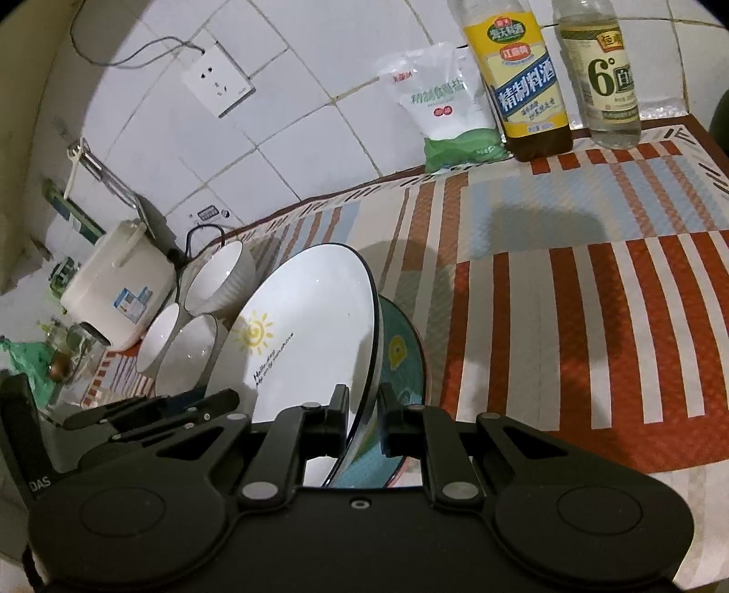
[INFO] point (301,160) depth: 46.8 cm.
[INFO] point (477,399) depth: 20.2 cm.
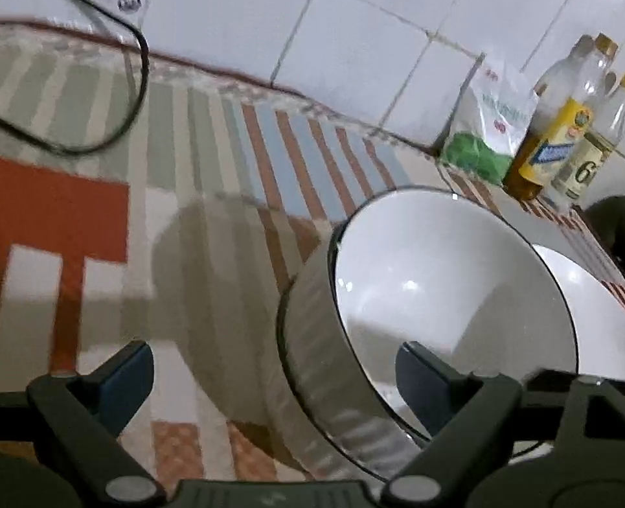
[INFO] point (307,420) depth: 16.3 cm.
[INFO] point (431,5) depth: 46.7 cm.
